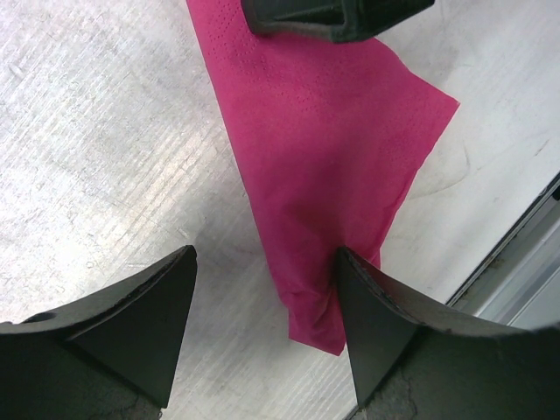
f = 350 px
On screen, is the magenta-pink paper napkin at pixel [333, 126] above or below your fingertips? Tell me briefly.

The magenta-pink paper napkin at pixel [333, 126] appears above the fingertips in the photo.

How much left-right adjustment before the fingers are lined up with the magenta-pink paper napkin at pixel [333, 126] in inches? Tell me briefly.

Probably 1.0 inches right.

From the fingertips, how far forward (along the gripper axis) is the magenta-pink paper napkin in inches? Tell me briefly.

1.3 inches or so.

